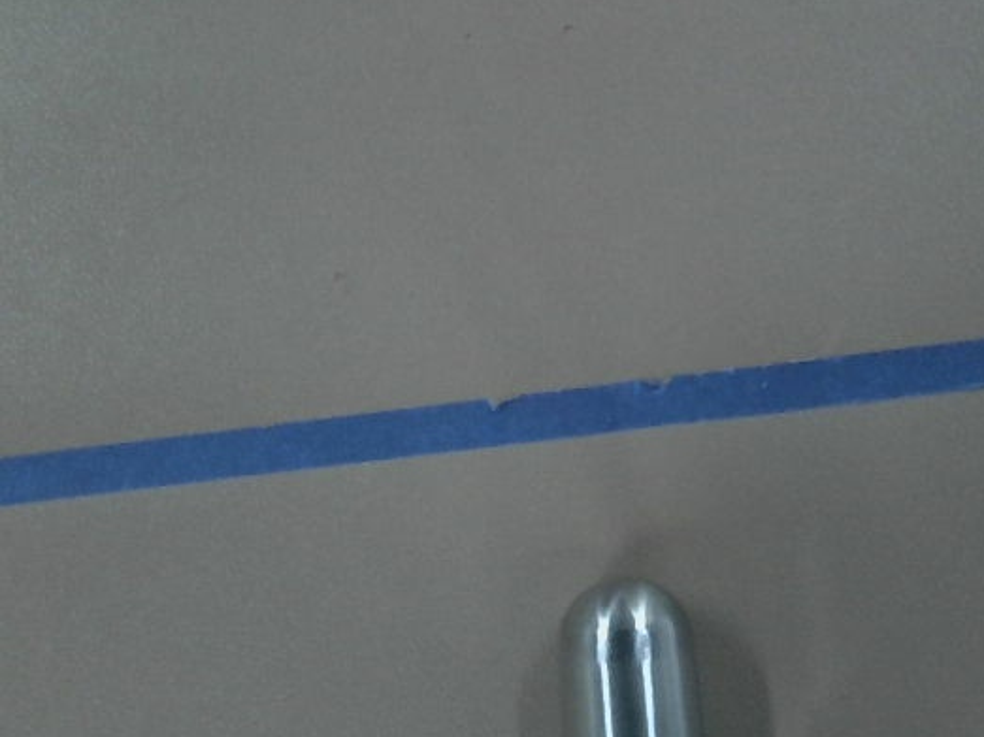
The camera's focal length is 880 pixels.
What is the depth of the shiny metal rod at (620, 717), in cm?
16.0
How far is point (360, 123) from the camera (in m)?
0.181
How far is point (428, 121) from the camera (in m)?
0.181
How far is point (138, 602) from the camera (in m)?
0.171
